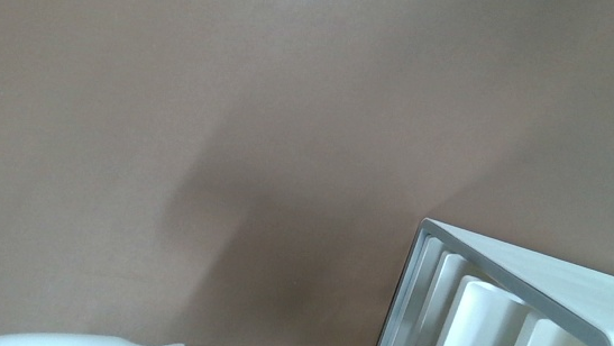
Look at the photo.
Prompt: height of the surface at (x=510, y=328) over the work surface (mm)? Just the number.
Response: 155

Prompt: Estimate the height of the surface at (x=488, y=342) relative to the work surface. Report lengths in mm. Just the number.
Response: 149

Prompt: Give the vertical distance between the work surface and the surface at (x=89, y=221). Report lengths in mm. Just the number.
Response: 0

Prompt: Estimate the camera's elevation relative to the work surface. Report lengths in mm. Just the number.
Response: 454

